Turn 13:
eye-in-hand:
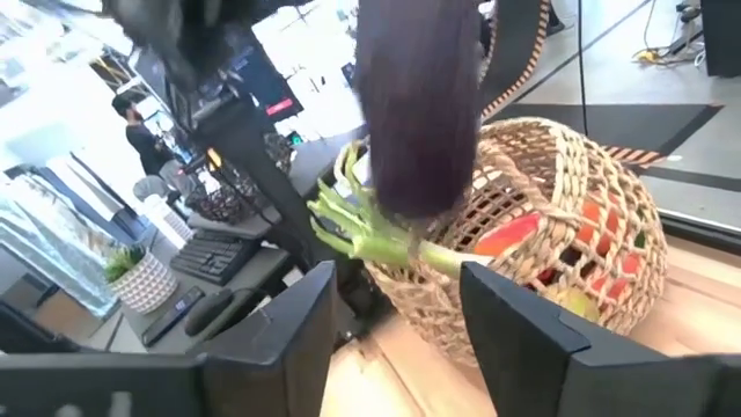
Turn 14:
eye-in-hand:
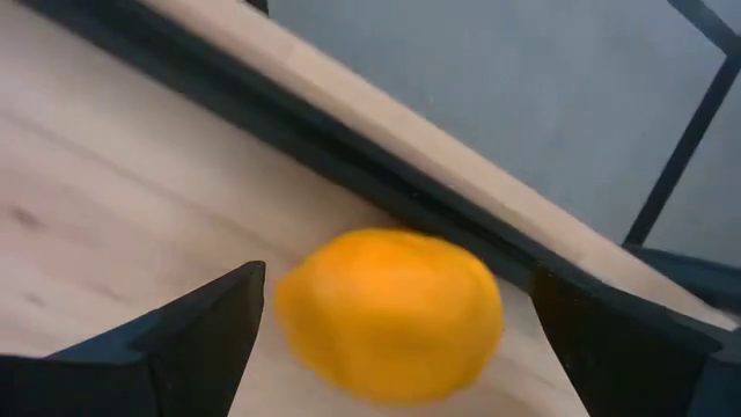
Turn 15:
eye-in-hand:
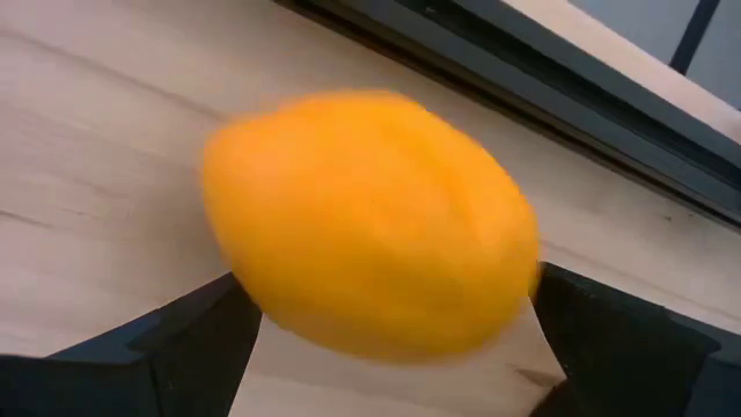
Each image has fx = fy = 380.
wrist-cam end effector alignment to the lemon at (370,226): 1 cm to the left and 2 cm up
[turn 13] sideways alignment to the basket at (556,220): 15 cm to the right
